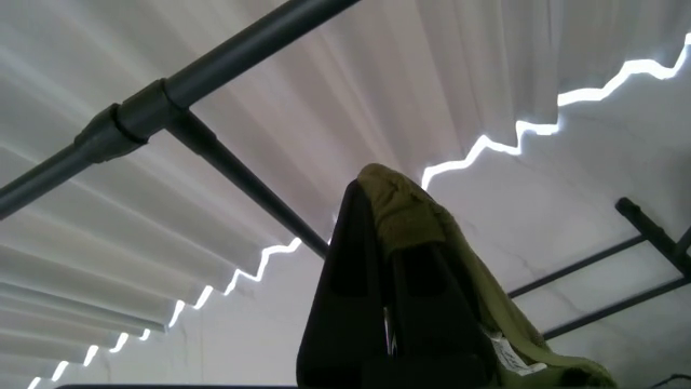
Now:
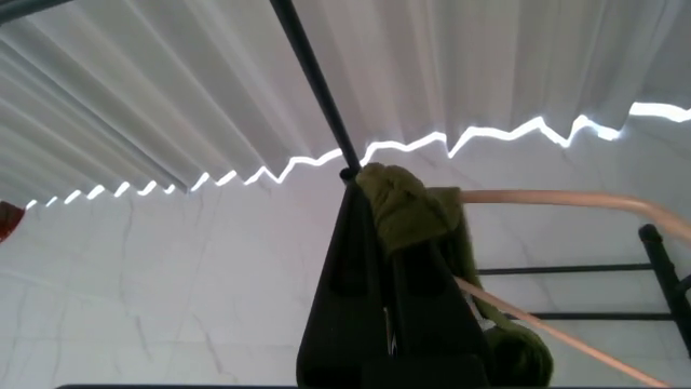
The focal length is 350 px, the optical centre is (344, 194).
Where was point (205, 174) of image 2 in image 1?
[179, 302]
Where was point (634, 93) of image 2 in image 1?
[555, 87]
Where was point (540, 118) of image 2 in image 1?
[484, 136]
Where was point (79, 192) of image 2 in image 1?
[39, 379]
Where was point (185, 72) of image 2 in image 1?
[127, 212]
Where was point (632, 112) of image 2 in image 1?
[560, 104]
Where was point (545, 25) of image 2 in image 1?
[457, 58]
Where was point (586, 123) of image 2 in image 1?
[526, 127]
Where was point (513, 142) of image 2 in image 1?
[470, 167]
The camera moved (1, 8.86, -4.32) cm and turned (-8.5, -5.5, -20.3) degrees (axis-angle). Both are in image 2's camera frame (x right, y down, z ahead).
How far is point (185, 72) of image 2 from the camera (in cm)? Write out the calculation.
Match in image 1: (127, 212)
Lens distortion: small
With the camera's turn undone = (127, 212) rotated by (8.5, 5.5, 20.3) degrees = (183, 93)
Disparity in y = 93 − 72 = 21 px
Pixels from centre = 93 − 194 = -101 px
Depth = (focal length × move down − pixels from centre × move ahead) / disparity = (350 × 8.86 − (-101) × (-4.32)) / 21 = (3101 − 436.32) / 21 = 2664.68 / 21 = 126.9 cm
